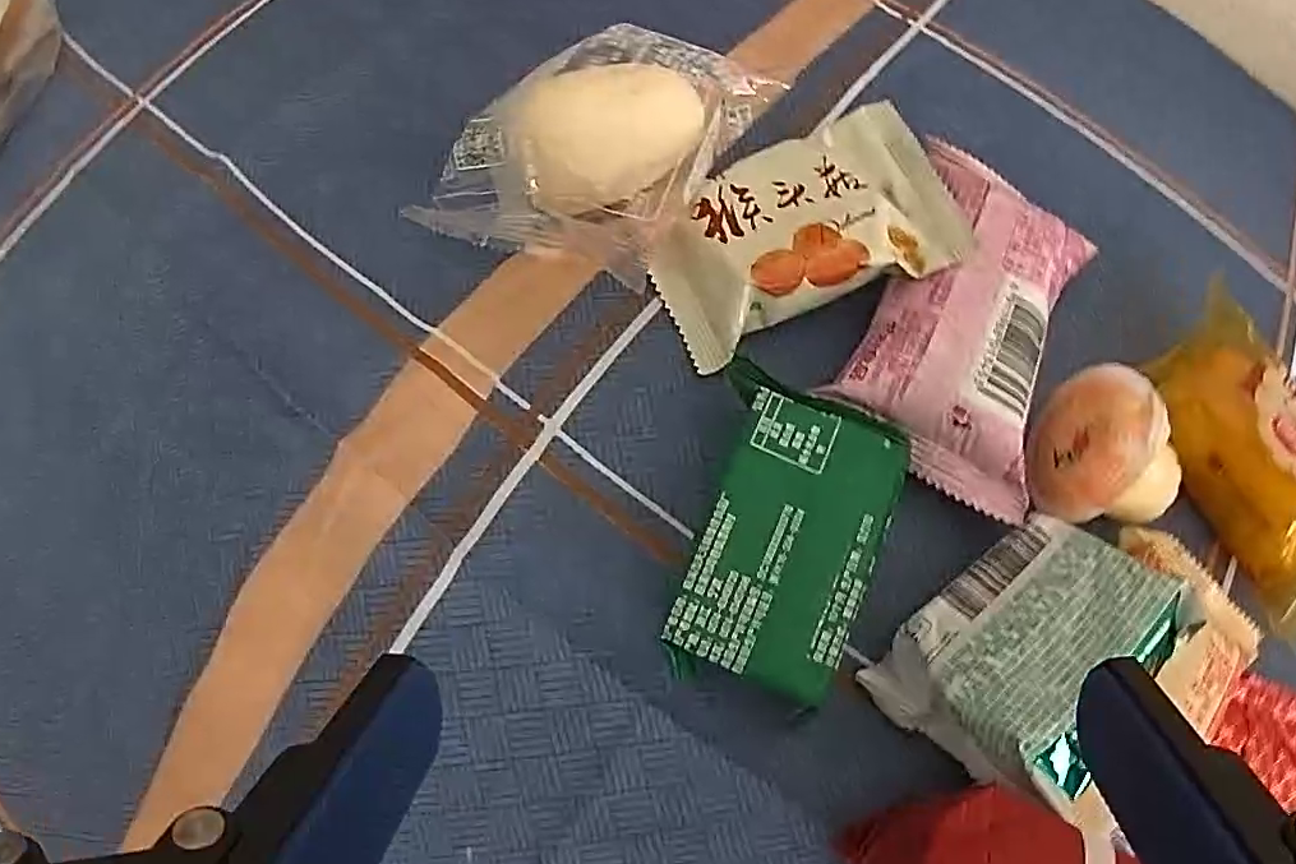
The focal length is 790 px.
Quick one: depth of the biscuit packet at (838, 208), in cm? 21.2 cm
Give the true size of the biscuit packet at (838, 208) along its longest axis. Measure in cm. 8.8 cm
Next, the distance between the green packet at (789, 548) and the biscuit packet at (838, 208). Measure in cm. 9.7 cm
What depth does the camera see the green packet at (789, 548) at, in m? 0.179 m
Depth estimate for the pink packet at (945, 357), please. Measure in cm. 19.7 cm
